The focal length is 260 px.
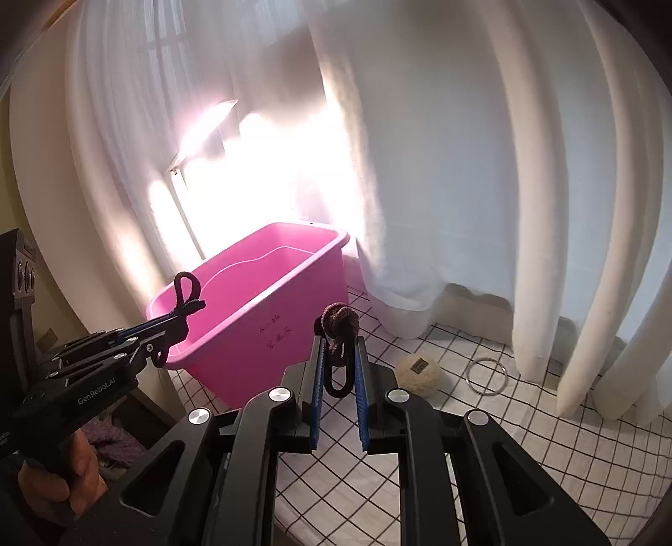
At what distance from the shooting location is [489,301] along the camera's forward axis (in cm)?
37.6

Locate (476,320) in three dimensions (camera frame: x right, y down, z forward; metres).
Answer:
(0.245, 0.060, 0.407)

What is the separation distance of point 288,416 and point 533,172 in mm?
277

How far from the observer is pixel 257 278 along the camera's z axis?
1.914 ft

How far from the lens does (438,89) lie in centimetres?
23.5

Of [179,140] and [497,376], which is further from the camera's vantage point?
[179,140]

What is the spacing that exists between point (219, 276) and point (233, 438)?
20.03 inches

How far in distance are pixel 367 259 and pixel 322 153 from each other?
22.5 centimetres

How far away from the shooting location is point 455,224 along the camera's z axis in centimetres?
35.1

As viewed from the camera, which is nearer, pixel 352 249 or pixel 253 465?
pixel 253 465

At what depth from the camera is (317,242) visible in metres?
0.503

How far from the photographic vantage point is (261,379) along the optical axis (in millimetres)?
394

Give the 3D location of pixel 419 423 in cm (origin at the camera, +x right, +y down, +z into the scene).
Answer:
(2.4, 3.9, 6.4)

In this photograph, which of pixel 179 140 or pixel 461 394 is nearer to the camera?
pixel 461 394

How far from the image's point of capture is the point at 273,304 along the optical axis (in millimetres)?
355

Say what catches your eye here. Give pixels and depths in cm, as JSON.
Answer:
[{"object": "maroon knot", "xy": [338, 323], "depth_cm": 12.3}]

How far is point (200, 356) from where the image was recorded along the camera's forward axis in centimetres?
28.0

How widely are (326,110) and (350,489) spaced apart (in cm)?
59.1
